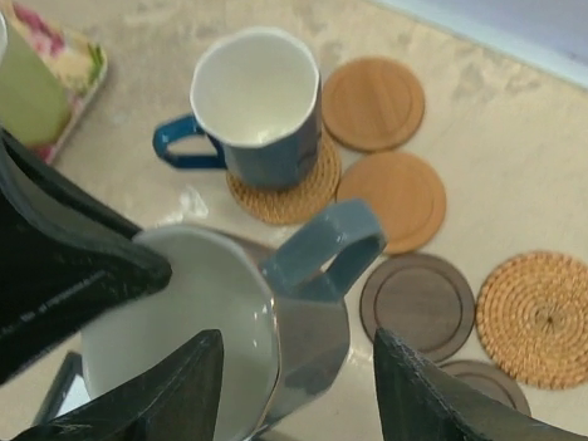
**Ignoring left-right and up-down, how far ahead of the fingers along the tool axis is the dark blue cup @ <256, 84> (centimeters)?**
24.6 cm.

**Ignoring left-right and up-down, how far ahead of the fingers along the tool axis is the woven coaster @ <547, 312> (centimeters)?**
14.6 cm.

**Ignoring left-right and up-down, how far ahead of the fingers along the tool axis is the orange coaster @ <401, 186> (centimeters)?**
24.2 cm.

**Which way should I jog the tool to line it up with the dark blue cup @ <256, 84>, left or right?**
Left.

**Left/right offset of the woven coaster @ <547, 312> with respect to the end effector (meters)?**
Right by 0.193 m.

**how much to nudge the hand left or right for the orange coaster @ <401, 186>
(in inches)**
Right by 3.3 in.

